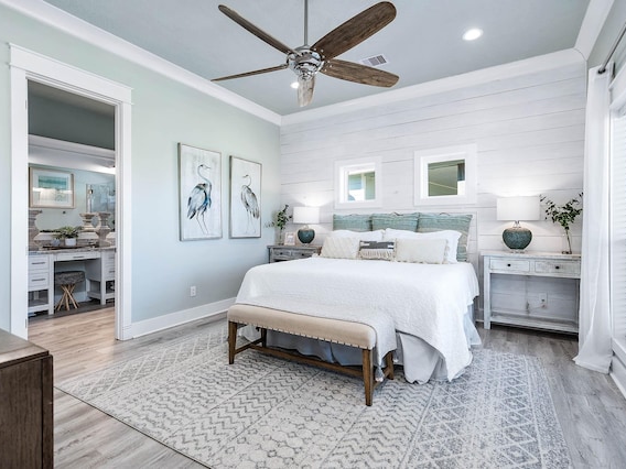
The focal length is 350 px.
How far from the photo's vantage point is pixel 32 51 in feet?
8.98

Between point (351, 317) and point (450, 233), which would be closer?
point (351, 317)

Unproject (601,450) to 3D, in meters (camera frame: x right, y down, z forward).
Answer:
(1.43, 1.07, 1.74)

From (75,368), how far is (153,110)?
259cm

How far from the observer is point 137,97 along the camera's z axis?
3527 mm

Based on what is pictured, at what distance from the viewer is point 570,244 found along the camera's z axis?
3.67 m

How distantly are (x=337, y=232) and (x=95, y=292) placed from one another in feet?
12.5

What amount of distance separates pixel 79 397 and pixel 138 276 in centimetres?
149

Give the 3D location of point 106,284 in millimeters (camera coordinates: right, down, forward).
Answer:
(-3115, 755, 5164)

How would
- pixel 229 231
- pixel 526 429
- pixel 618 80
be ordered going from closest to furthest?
pixel 526 429 → pixel 618 80 → pixel 229 231

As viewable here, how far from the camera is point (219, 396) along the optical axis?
2.28 meters

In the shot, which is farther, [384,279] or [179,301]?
[179,301]

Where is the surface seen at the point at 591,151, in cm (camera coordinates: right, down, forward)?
(225, -67, 284)

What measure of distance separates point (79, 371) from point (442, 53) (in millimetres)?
4412

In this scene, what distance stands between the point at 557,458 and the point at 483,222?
2857 mm

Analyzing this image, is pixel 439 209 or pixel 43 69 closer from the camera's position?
pixel 43 69

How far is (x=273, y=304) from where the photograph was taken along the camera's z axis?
2681 millimetres

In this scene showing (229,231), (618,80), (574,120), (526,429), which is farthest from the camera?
(229,231)

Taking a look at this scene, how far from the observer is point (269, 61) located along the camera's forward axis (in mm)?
3758

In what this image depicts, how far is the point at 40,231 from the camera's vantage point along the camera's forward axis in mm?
4908

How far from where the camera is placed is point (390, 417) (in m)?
2.04

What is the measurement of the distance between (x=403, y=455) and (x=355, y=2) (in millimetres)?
3138

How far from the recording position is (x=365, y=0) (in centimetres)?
276
